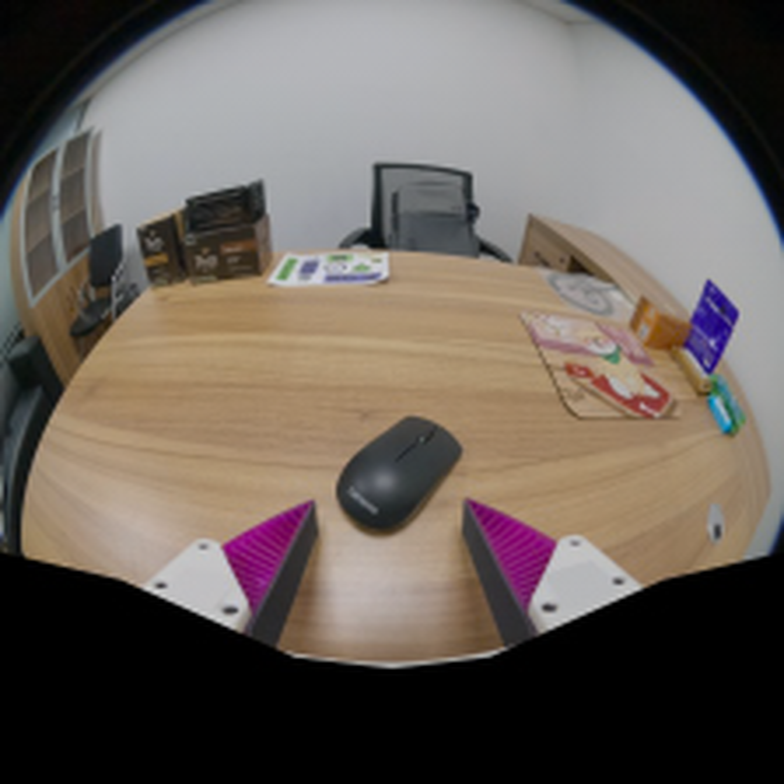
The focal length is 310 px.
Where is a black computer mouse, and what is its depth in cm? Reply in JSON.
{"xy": [386, 481], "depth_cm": 19.9}
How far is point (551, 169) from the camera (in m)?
1.20
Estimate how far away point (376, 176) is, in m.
1.01
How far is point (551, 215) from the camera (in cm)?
140.6
